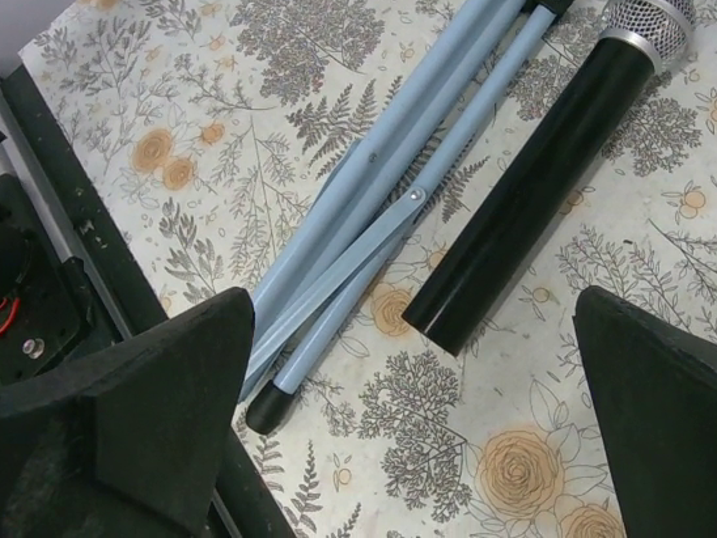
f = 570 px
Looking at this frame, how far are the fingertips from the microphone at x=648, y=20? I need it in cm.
The fingertips are 22.5cm from the microphone at x=648, y=20.
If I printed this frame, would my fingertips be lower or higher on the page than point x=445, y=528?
The fingertips are higher in the frame.
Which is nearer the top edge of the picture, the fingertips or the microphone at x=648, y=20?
The microphone at x=648, y=20 is nearer the top of the picture than the fingertips.
